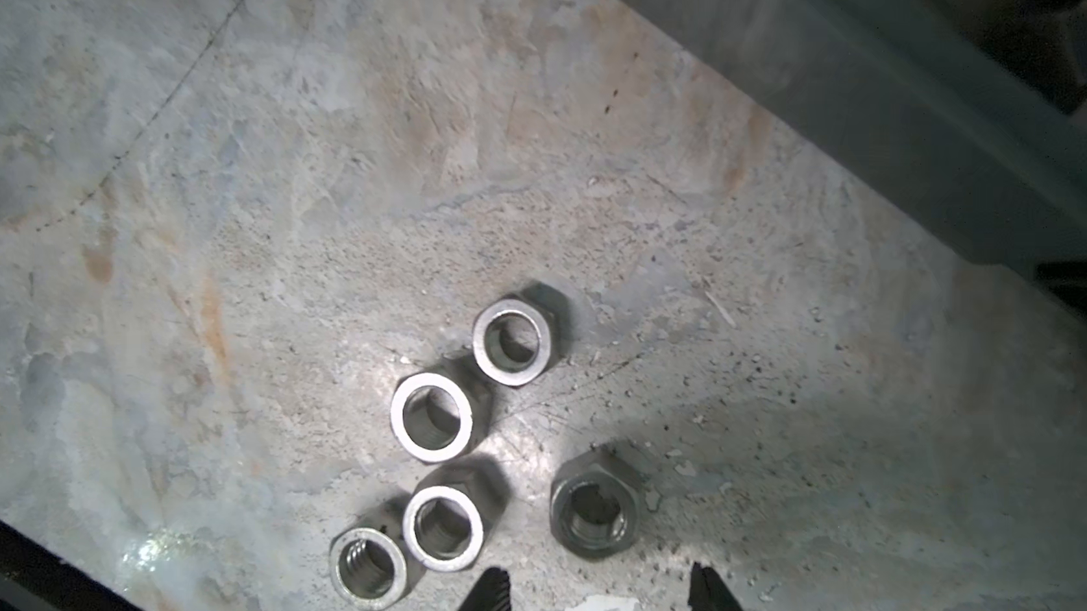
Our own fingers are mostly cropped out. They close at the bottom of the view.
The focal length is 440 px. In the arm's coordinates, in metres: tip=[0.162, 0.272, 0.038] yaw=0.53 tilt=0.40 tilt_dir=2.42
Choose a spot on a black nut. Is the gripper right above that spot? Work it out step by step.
Black nut: pixel (598, 486)
Where the gripper would land: (598, 540)
Offset right in the picture ≈ 0.000 m
Offset up in the picture ≈ 0.013 m
Picture right, in the arm's axes = (cos(yaw), sin(yaw)) = (cos(0.53), sin(0.53)) = (0.863, 0.506)
Picture up, in the arm's axes = (-sin(yaw), cos(yaw)) = (-0.506, 0.863)
Move = offset right × picture right + offset up × picture up = 0.000 × (0.863, 0.506) + 0.013 × (-0.506, 0.863) = (-0.007, 0.011) m
Target = tip + move = (0.162, 0.272) + (-0.007, 0.011) = (0.155, 0.283) m
Distance to move = √((-0.007)² + 0.011²) = 0.013 m
Lined up (within 0.02 m)? 0.013 < 0.02, so yes
